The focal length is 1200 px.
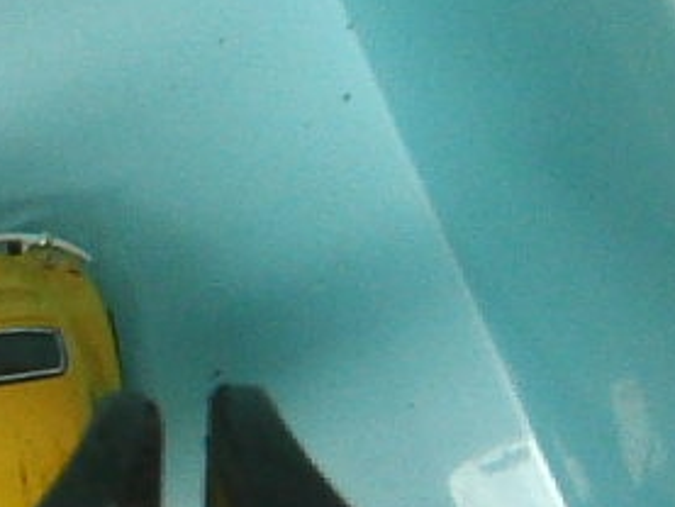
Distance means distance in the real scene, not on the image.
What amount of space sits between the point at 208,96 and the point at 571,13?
0.081 metres

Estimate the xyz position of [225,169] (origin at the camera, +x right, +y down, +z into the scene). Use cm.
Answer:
(-2.3, -1.7, 24.4)

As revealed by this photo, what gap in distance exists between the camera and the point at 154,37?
24.2 centimetres

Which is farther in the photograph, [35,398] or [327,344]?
[327,344]

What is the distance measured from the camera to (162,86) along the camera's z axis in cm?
24.2

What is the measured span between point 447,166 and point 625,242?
4.9 cm

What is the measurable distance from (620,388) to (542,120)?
0.050 m

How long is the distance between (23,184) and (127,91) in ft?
0.093

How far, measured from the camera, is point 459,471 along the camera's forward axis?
252 mm

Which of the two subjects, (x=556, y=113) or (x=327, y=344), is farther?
(x=327, y=344)

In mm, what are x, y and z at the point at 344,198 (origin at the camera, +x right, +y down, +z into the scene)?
(1, -11, 250)

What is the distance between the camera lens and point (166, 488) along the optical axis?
0.780 ft

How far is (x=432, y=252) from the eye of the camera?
253 mm

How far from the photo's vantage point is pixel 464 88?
22.8 cm

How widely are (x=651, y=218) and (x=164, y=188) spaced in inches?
3.75

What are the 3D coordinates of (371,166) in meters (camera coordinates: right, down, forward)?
(0.007, -0.018, 0.252)

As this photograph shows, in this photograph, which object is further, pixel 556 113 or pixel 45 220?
pixel 45 220

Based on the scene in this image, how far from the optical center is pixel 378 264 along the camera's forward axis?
9.86 inches

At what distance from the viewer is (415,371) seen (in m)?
0.251

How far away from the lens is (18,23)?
235 mm

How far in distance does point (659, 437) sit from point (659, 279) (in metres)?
0.034
